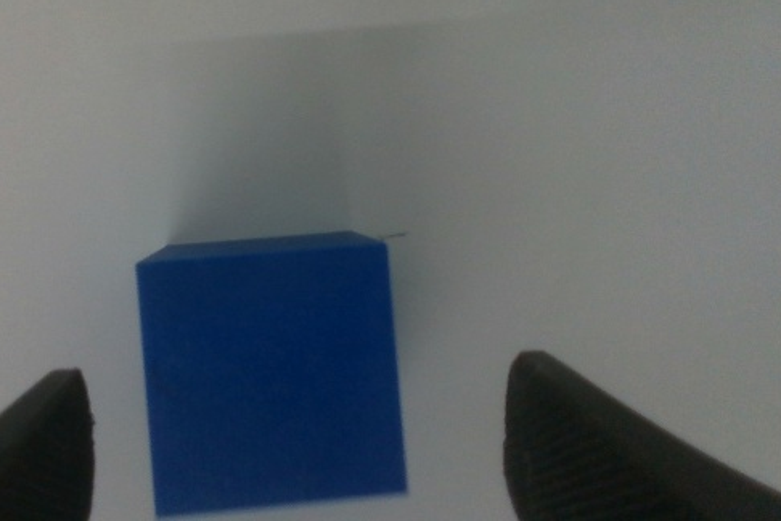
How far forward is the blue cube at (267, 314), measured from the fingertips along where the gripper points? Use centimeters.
2.1 cm.
